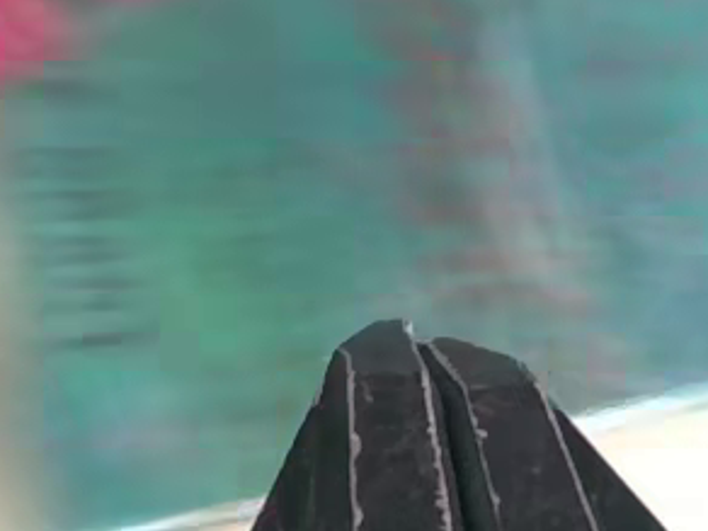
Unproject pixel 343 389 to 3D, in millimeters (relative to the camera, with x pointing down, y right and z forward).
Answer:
(10, -1, 76)

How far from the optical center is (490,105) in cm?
25.5

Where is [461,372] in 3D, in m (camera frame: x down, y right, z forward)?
(0.009, 0.009, 0.080)

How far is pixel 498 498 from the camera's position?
0.07m

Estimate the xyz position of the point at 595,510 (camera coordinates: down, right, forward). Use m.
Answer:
(0.017, 0.017, 0.068)

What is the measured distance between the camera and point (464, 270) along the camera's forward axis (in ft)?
0.75

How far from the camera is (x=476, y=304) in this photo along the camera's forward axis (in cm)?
22.5

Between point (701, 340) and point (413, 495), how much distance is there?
0.652ft

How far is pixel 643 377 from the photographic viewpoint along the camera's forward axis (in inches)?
9.25

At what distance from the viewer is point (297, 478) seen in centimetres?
7.1

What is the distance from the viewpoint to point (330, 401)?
0.248 ft

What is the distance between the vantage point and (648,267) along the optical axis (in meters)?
0.25

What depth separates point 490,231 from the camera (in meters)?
0.24
